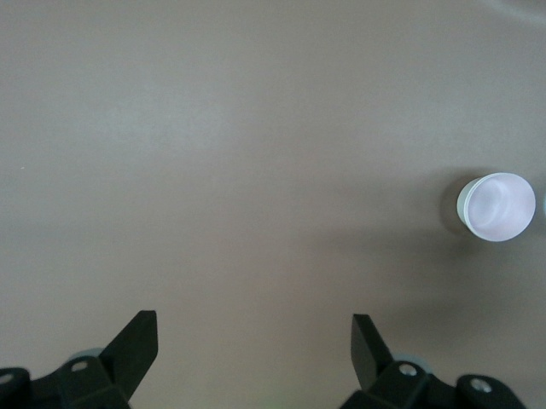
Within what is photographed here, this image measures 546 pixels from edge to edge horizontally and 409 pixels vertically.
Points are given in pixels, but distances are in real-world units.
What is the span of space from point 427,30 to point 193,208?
51.4 centimetres

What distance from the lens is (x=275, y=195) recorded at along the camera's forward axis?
60.2cm

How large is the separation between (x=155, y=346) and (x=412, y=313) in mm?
593

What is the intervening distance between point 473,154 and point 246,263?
0.46m

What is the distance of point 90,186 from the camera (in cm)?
60.0

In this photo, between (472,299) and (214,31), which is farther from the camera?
(472,299)

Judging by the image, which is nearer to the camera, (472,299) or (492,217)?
(492,217)

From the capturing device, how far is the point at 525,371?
25.64 inches

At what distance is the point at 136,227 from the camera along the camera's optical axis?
0.61m

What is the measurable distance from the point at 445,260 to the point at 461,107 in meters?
0.28

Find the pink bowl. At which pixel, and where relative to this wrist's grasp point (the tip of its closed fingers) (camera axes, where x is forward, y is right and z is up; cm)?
[498,207], offset (42.4, 41.0, 6.4)

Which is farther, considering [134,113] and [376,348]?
[134,113]

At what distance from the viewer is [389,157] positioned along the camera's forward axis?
593mm

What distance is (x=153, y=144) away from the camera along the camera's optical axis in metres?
0.59

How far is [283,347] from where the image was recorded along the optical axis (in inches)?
25.42

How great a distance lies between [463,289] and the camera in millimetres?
628

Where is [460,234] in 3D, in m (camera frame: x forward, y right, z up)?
(0.614, 0.345, -0.050)

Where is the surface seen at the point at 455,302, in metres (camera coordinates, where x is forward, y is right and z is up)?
(0.631, 0.345, -0.181)
